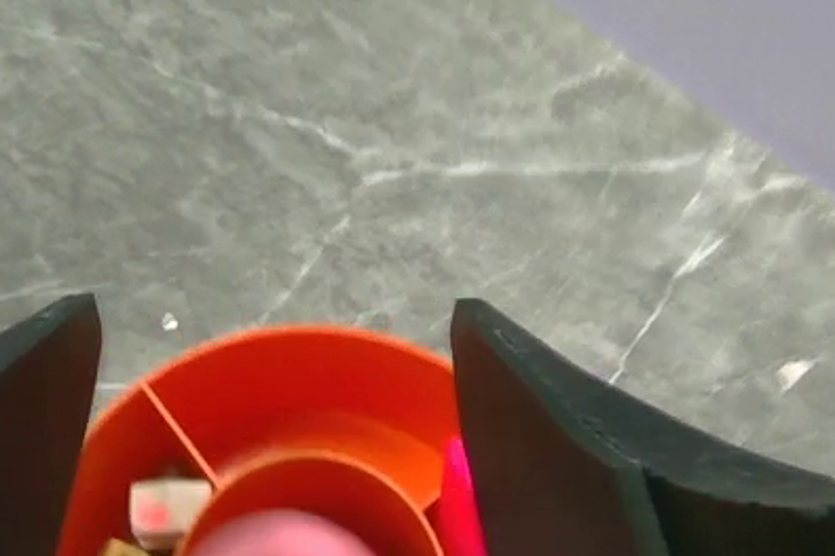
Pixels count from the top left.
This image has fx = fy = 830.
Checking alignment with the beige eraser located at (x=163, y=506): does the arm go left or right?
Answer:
left
